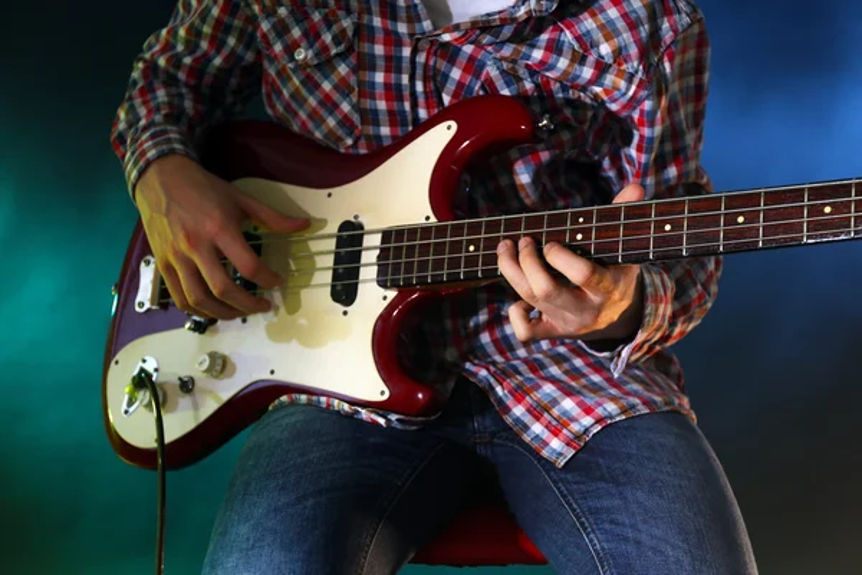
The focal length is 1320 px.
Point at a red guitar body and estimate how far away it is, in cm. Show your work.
Location: (240, 342)
Opposite edges: (115, 446), (499, 97)
Size in the image = √((499 - 115)² + (446 - 97)²) = 519 px
Actual size ≈ 49.5 cm
Distance = focal length × actual size / size in the image = 1320 × 49.5 / 519 = 125.9 cm
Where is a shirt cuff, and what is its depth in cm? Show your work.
Location: (650, 321)
Opposite edges: (612, 373), (670, 278)
Size in the image = √((670 - 612)² + (373 - 278)²) = 111 px
Actual size ≈ 9.8 cm
Distance = focal length × actual size / size in the image = 1320 × 9.8 / 111 = 116.5 cm
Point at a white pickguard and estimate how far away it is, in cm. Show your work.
Location: (296, 309)
Opposite edges: (132, 444), (454, 131)
Size in the image = √((454 - 132)² + (444 - 131)²) = 449 px
Actual size ≈ 41.9 cm
Distance = focal length × actual size / size in the image = 1320 × 41.9 / 449 = 123.2 cm
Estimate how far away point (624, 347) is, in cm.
117.0
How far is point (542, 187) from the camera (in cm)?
122.0
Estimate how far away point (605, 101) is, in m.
1.197
